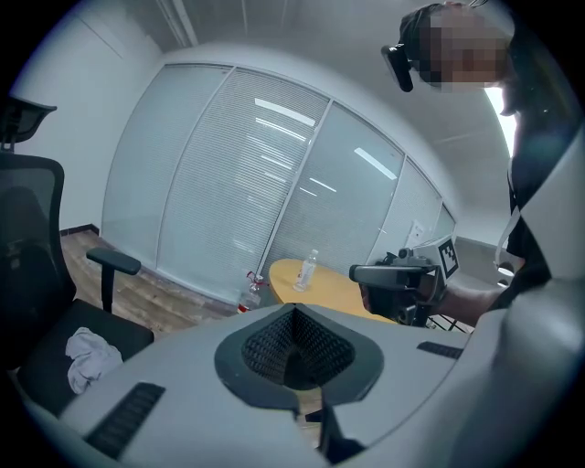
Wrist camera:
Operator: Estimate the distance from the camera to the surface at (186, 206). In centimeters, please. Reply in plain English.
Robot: I'd estimate 109 cm.
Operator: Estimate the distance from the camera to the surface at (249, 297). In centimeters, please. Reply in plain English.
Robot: I'd estimate 111 cm.
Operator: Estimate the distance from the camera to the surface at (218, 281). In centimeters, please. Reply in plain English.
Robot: I'd estimate 127 cm.
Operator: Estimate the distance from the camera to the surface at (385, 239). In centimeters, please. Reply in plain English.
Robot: I'd estimate 143 cm.
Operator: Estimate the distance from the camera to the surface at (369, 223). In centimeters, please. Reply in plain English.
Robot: I'd estimate 137 cm.
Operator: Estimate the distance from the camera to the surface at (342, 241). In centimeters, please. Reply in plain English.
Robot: I'd estimate 136 cm.
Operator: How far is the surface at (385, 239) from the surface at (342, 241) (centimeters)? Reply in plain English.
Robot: It's about 57 cm.
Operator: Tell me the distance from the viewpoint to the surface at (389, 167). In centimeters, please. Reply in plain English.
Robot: 130 cm, roughly.
